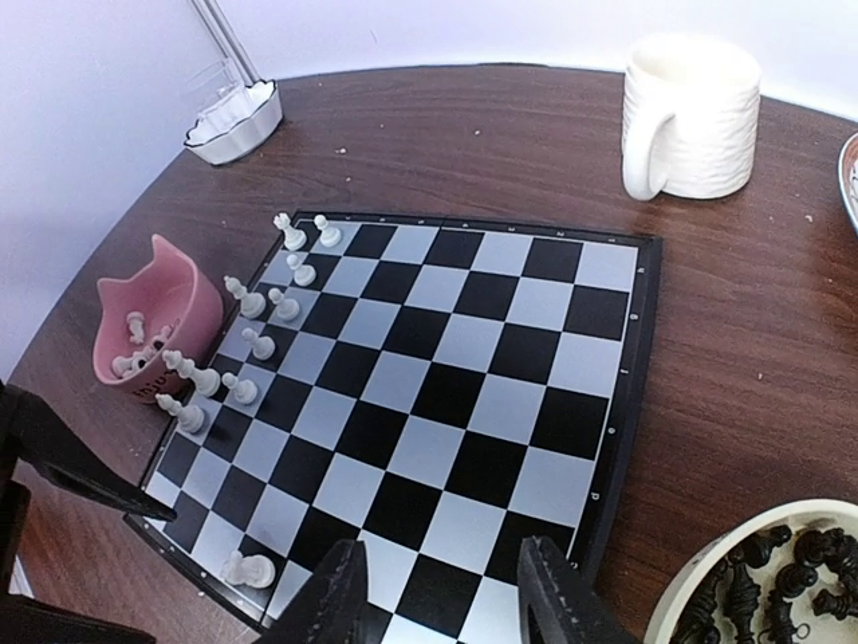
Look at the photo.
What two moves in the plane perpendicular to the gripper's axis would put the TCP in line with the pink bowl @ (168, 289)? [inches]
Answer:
left: 9.9 in and down: 1.5 in
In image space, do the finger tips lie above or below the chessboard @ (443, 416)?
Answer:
below
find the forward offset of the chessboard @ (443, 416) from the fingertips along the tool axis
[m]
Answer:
0.123 m
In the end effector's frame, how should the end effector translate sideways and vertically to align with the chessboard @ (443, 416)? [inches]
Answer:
right: 0.1 in and down: 1.9 in
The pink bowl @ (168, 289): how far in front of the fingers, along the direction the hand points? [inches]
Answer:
11.4 in
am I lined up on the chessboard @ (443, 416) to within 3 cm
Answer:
no
